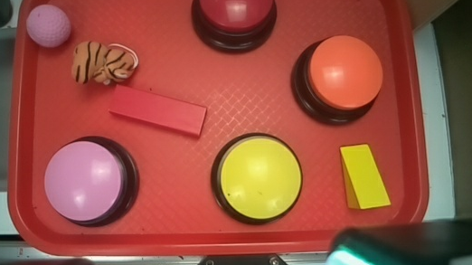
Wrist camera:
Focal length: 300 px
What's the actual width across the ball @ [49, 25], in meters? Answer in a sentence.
Side to side, the width of the ball @ [49, 25] is about 0.040 meters.
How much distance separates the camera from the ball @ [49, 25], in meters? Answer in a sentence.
Relative to the camera, the ball @ [49, 25] sits at a depth of 0.266 meters.
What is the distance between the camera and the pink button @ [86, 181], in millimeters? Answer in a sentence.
The range from the camera to the pink button @ [86, 181] is 257 millimeters.
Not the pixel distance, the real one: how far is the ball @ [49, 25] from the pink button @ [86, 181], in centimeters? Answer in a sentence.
The distance of the ball @ [49, 25] from the pink button @ [86, 181] is about 15.0 centimeters.
